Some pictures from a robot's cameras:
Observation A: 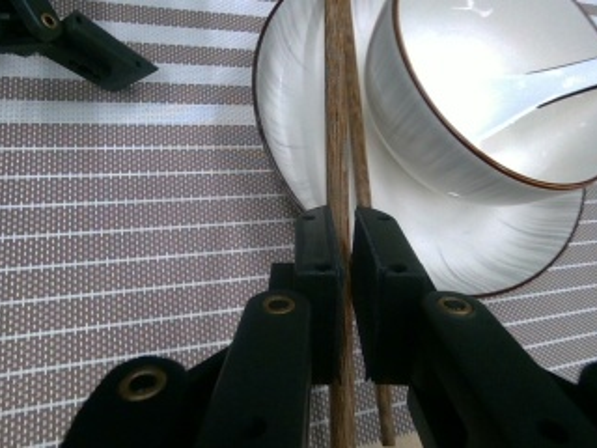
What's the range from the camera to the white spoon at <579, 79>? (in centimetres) 17.8 cm
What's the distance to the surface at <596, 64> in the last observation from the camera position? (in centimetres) 17.7 cm
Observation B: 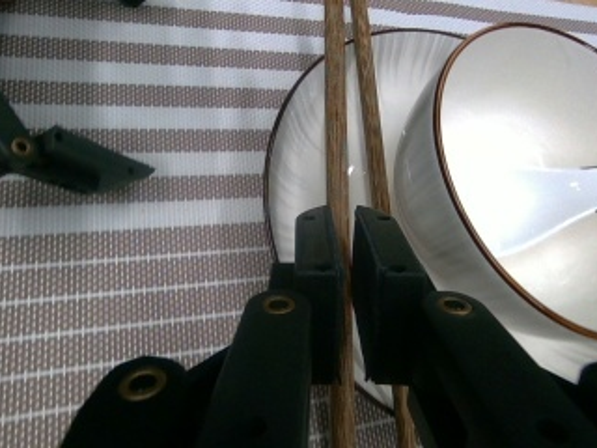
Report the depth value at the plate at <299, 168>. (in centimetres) 17.3 cm
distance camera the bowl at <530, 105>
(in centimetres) 16.7 cm
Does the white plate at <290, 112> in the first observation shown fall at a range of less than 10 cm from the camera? no
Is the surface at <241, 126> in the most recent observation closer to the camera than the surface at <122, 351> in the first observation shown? no
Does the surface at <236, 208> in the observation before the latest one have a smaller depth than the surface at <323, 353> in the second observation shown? no
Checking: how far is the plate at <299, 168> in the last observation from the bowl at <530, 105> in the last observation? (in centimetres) 10.0 cm
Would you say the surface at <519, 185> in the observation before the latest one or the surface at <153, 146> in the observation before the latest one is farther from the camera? the surface at <153, 146> in the observation before the latest one
